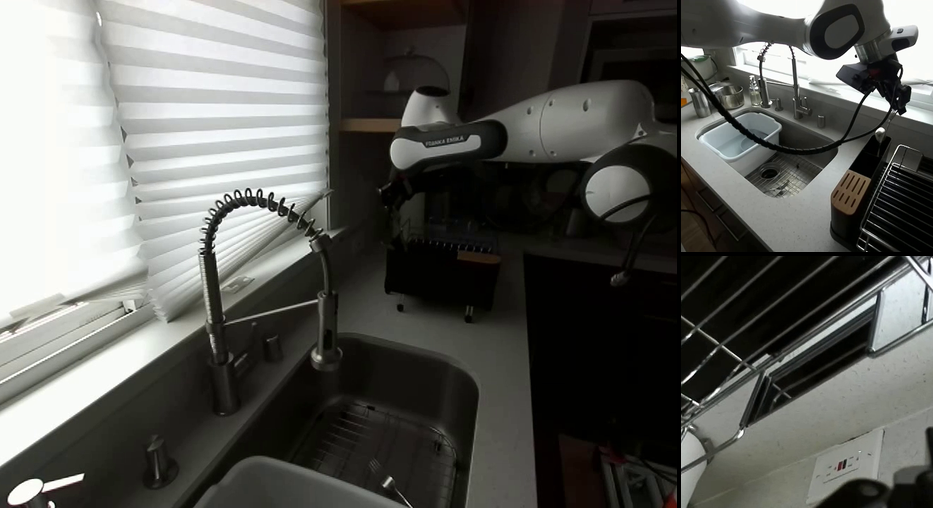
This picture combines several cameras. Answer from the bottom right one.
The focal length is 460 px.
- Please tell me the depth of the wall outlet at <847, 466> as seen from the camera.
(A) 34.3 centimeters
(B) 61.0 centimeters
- B
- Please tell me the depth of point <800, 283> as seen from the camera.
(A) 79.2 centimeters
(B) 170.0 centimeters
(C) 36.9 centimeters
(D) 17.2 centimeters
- C
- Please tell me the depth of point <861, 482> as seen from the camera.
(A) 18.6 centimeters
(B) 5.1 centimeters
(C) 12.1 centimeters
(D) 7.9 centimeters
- C
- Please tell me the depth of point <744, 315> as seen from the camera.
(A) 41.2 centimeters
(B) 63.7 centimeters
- A
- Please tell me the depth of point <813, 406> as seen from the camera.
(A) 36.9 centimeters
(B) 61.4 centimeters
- B
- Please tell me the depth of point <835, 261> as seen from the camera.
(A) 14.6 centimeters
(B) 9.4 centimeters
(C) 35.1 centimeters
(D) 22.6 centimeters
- C
